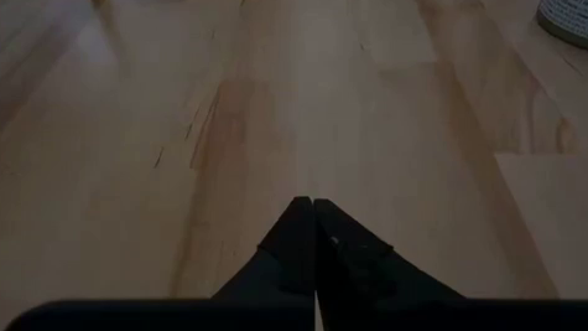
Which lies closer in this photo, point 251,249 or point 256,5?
point 251,249

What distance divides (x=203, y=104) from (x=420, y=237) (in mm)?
131

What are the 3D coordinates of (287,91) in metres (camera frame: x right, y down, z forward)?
(-0.004, -0.042, 0.227)

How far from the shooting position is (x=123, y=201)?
0.172 metres

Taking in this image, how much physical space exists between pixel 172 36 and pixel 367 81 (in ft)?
0.452

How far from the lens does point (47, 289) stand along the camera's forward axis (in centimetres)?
14.4

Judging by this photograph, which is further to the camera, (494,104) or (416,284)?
(494,104)

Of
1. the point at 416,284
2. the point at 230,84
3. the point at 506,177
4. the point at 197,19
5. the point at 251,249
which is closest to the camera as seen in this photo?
the point at 416,284

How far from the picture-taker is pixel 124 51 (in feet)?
0.848

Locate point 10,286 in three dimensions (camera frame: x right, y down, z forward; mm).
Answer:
(-104, 45, 145)

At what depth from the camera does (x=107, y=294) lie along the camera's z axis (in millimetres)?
143

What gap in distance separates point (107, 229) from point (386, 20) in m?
0.230

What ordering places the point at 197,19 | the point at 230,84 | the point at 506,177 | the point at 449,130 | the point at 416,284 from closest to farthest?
1. the point at 416,284
2. the point at 506,177
3. the point at 449,130
4. the point at 230,84
5. the point at 197,19

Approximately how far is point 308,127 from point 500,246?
0.100 metres

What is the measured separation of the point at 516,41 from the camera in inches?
10.42

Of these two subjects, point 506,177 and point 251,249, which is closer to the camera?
point 251,249

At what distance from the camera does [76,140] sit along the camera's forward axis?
0.199 metres

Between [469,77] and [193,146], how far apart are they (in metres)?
0.163

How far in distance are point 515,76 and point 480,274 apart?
0.141 m

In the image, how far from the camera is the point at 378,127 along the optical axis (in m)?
0.206

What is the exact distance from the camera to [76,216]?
0.546 ft

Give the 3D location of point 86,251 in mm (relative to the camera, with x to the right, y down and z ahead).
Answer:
(-82, 33, 155)

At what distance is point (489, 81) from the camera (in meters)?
0.233
